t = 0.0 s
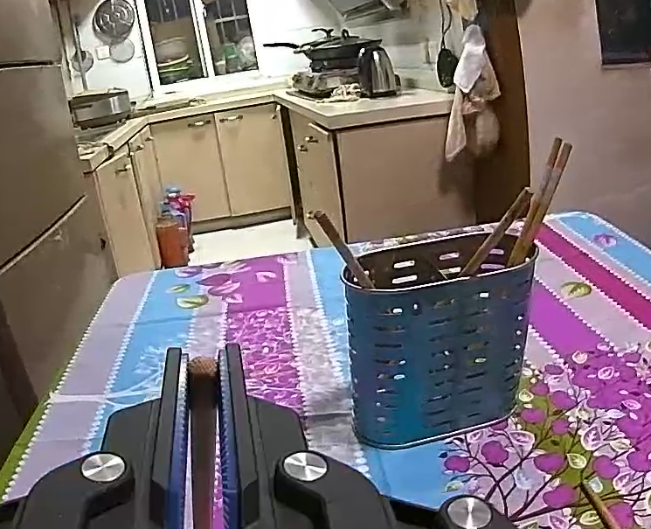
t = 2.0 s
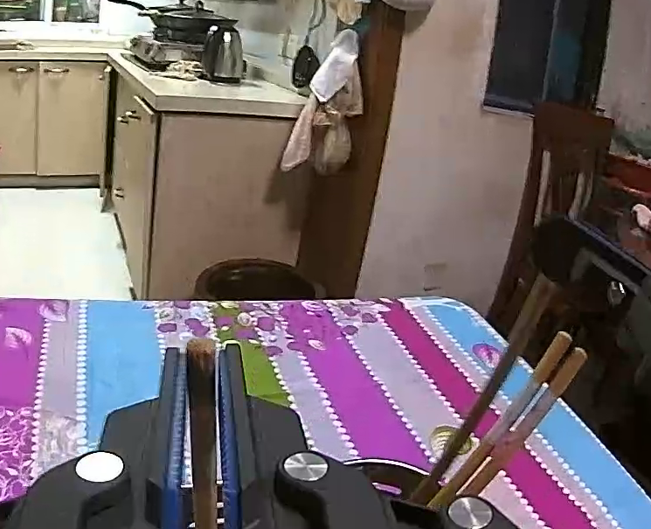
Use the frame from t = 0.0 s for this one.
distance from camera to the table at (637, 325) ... 0.5 m
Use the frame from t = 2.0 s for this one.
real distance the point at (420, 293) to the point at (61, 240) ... 1.6 m
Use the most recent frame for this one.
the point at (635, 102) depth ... 1.9 m
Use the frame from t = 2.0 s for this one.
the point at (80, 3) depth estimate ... 2.8 m
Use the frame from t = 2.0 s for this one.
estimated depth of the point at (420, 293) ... 1.8 m
